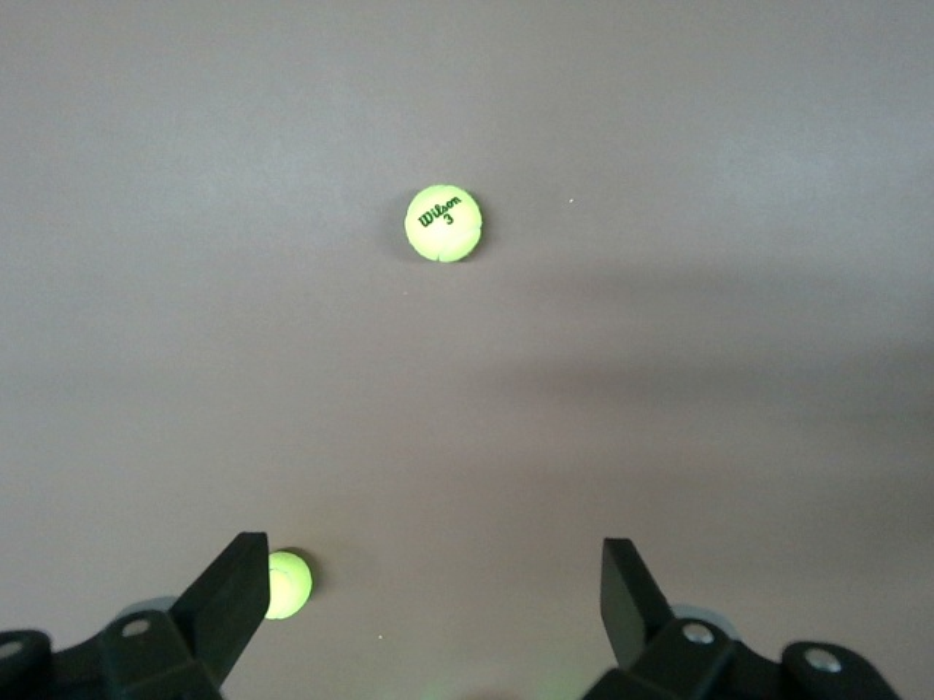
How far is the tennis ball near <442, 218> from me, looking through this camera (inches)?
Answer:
19 inches
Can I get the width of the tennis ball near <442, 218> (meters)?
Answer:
0.07 meters
